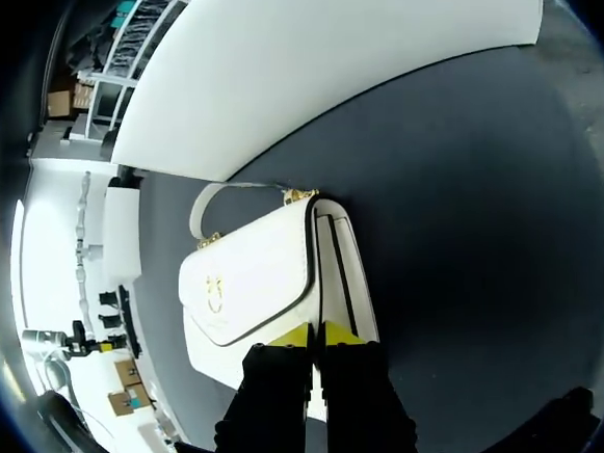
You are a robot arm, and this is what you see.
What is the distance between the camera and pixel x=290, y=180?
Approx. 19.7 centimeters.
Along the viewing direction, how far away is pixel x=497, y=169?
Approx. 9.5 centimeters.
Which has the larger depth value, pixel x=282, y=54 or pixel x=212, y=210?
Pixel x=212, y=210.
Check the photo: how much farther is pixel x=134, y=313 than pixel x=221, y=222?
Approx. 52.5 centimeters.
